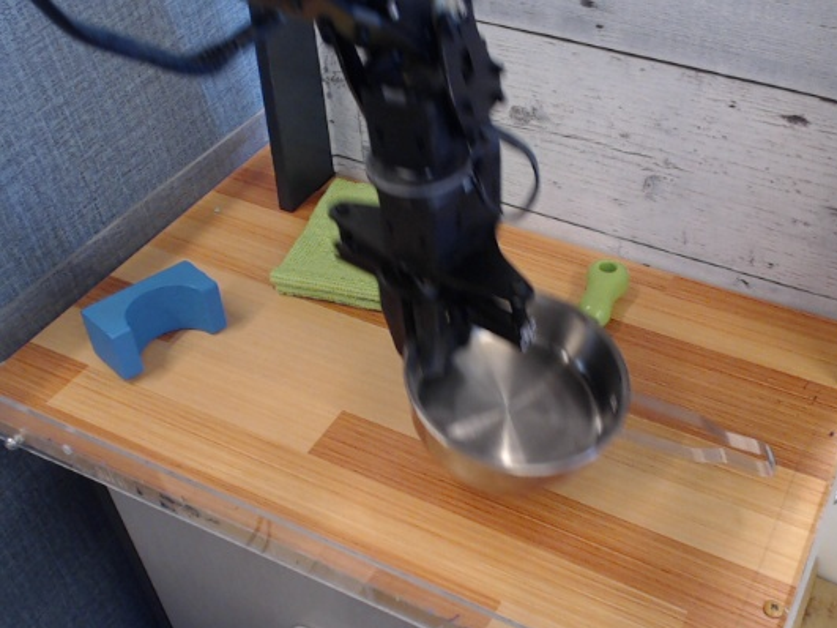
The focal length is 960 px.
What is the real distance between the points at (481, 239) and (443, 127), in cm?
6.6
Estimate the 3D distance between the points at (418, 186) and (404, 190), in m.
0.005
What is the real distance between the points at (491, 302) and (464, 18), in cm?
12.1
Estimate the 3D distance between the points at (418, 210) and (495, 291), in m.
0.043
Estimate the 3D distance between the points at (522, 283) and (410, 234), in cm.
4.8
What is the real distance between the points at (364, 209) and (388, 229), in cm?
3.5
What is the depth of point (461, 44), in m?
0.314
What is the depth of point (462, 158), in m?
0.357
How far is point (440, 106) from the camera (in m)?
0.331
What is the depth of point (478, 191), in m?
0.379
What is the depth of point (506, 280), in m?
0.379
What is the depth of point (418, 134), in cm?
33.7
